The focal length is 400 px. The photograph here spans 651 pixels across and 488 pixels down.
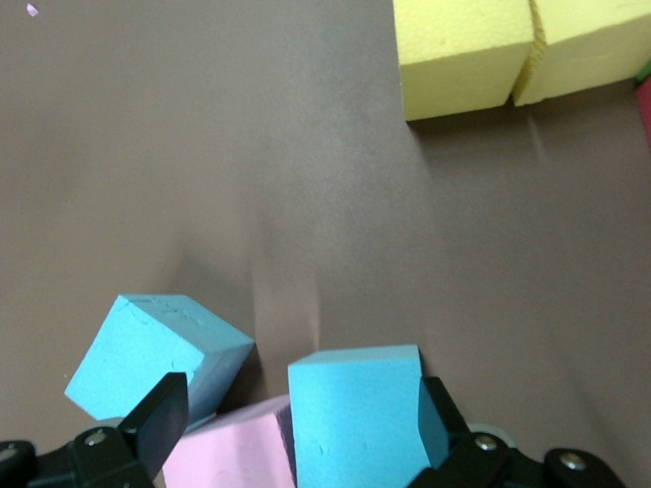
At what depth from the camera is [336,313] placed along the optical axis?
23.9 cm

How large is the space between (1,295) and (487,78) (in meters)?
0.36

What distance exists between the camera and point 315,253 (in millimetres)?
247

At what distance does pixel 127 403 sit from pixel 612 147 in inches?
11.42

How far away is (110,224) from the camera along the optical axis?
28.3 cm

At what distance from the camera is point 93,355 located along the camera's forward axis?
0.655 feet

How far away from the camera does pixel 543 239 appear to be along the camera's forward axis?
0.22 meters

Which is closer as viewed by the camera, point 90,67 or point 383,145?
point 383,145

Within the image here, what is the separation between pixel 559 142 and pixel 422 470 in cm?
20.7

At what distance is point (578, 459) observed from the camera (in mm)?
96

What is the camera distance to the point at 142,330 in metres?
0.20

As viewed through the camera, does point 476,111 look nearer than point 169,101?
Yes

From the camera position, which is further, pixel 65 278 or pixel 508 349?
pixel 65 278

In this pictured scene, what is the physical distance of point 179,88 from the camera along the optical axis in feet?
0.94

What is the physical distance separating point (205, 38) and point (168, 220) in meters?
0.14

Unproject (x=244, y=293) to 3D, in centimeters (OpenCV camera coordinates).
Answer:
(-5.4, 2.9, 25.3)

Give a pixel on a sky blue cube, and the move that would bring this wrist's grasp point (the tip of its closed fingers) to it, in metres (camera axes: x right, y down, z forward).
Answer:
(356, 413), offset (0.022, 0.009, 0.005)

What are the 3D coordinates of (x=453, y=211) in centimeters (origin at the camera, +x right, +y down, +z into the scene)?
(7.3, -2.1, 23.2)
